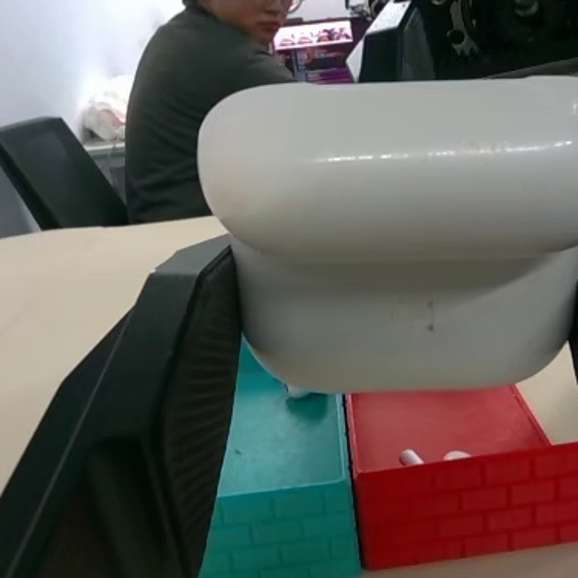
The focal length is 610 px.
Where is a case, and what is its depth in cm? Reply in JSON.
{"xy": [413, 230], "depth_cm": 7.4}
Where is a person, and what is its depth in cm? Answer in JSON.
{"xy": [211, 60], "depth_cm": 94.5}
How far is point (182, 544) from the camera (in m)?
0.067
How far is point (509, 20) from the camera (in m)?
0.154
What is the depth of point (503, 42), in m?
0.157
